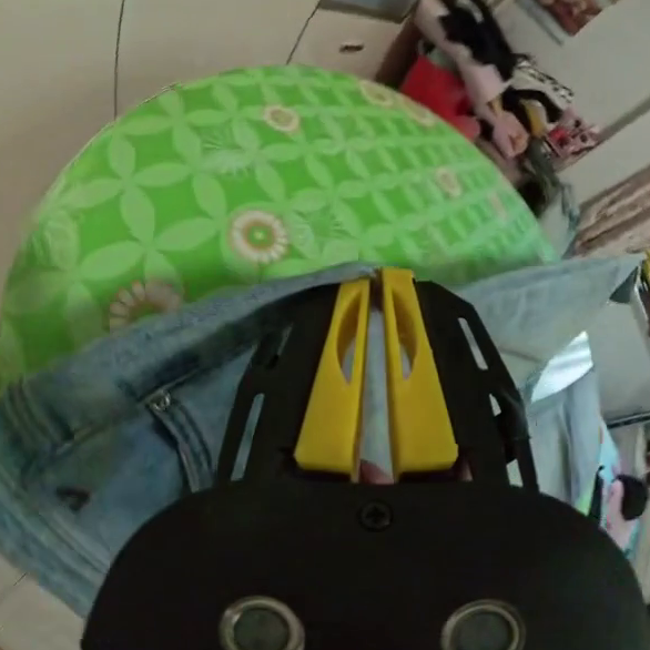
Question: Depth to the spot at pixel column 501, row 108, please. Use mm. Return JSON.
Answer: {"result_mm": 1180}

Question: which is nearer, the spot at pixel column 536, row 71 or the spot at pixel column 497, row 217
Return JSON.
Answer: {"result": "spot at pixel column 497, row 217"}

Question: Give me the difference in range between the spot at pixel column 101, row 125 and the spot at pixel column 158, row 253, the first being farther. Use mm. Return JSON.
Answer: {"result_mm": 201}

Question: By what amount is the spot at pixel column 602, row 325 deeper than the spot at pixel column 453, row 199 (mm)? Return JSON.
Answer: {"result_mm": 1333}

